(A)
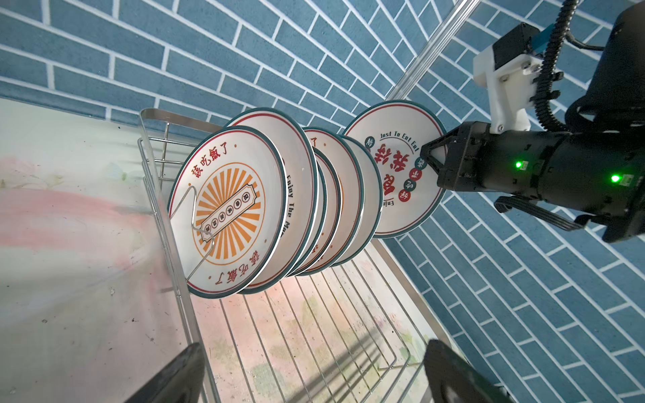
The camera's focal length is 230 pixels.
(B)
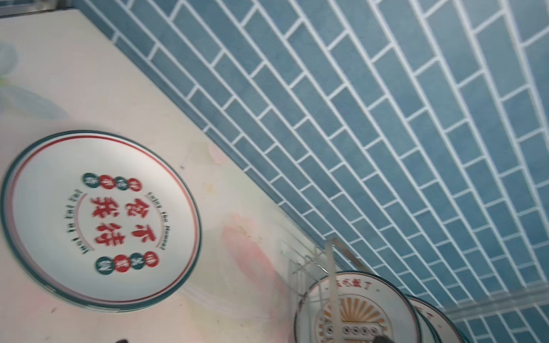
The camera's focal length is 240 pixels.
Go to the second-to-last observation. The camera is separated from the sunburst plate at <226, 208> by 26.4 centimeters.
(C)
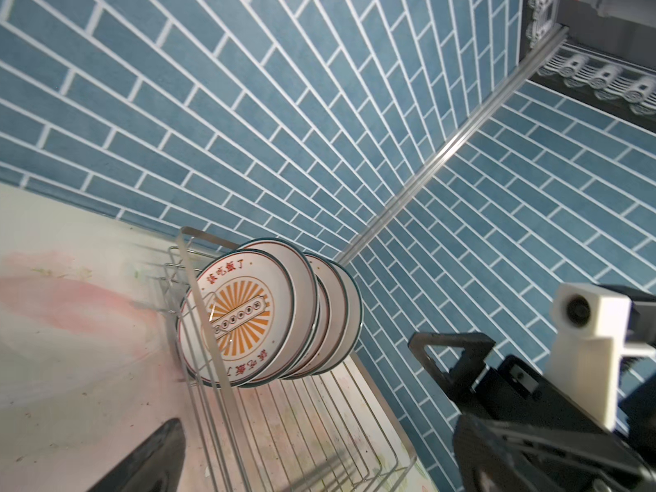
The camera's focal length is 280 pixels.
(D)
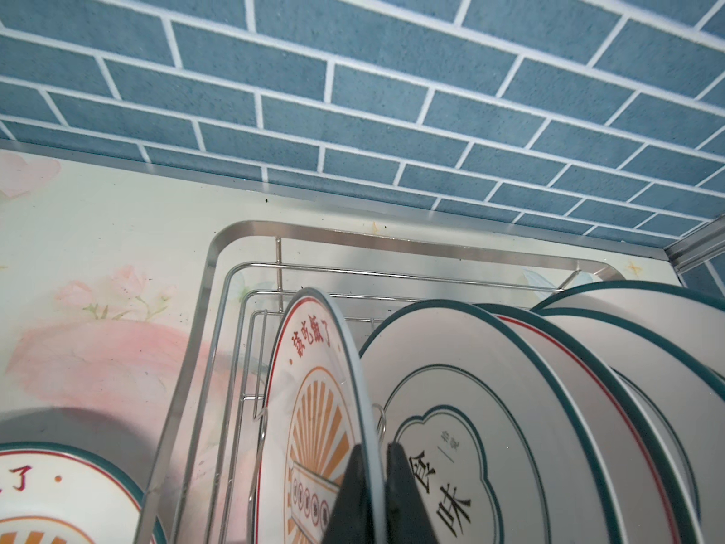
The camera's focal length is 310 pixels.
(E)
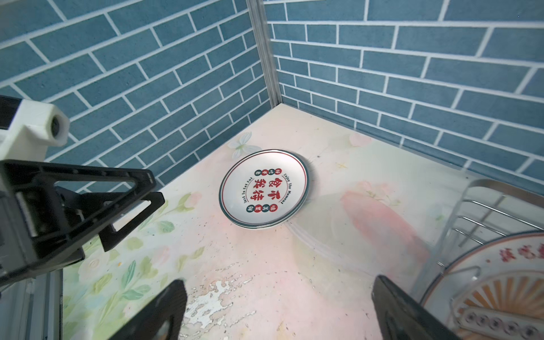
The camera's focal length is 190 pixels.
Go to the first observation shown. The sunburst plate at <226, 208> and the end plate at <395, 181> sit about 24.5 centimeters from each other.
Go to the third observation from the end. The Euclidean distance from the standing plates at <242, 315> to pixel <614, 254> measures 78.5 centimeters.
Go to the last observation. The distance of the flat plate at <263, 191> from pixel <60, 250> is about 33.8 centimeters.
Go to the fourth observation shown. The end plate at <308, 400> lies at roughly 15.6 centimeters from the camera.
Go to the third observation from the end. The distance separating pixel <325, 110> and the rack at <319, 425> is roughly 56.5 centimeters.
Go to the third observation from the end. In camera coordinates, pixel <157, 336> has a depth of 36.9 centimeters.
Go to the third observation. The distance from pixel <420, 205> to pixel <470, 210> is 14.1 centimeters.
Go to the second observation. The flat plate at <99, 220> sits 24.7 centimeters from the camera.
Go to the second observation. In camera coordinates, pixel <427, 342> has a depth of 36.3 centimeters.
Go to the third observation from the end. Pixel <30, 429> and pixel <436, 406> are 78.6 centimeters apart.
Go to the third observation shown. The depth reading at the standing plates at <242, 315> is 37.3 centimeters.
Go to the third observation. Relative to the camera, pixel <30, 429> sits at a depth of 21.5 centimeters.
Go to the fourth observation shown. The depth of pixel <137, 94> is 29.7 centimeters.
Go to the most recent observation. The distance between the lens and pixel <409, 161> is 41.1 centimeters.
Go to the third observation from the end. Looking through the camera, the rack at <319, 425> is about 46.9 centimeters away.
